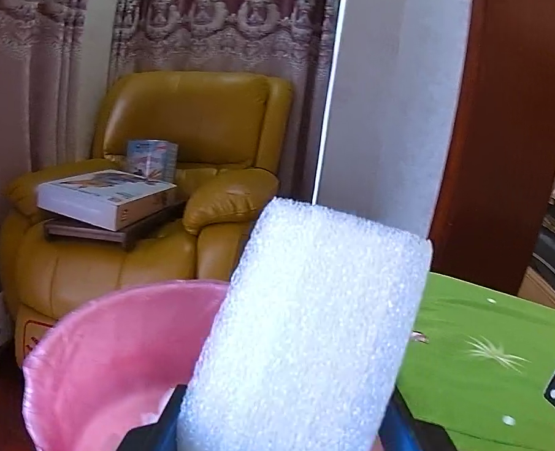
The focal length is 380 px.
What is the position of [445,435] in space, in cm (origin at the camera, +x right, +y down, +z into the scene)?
(4.3, 5.1, 7.7)

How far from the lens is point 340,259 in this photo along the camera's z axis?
10.1 cm

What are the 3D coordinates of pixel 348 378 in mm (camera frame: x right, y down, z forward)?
(18, 38, 88)

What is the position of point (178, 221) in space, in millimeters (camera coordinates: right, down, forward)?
(-321, -20, 1213)

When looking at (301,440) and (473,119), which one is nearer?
(301,440)

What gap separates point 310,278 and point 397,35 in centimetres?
162.0

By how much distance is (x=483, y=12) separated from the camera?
630 mm

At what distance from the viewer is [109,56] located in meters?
1.613

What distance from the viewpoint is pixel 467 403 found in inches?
9.90

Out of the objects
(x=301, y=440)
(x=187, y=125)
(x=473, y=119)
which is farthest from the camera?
(x=187, y=125)

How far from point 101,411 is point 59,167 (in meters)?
1.212

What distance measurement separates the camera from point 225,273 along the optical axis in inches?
37.92

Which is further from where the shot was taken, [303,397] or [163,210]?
[163,210]

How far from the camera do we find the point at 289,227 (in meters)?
0.108

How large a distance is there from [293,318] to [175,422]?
0.142 feet

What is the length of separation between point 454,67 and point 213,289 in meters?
0.796

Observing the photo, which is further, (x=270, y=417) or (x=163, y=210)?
(x=163, y=210)

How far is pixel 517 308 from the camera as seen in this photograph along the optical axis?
421 mm

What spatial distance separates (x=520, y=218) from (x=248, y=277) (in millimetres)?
859

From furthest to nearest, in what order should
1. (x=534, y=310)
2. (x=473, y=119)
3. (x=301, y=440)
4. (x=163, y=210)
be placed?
1. (x=163, y=210)
2. (x=473, y=119)
3. (x=534, y=310)
4. (x=301, y=440)

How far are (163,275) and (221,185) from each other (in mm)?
301

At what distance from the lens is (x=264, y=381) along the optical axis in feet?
0.294

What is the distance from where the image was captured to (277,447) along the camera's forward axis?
82 millimetres
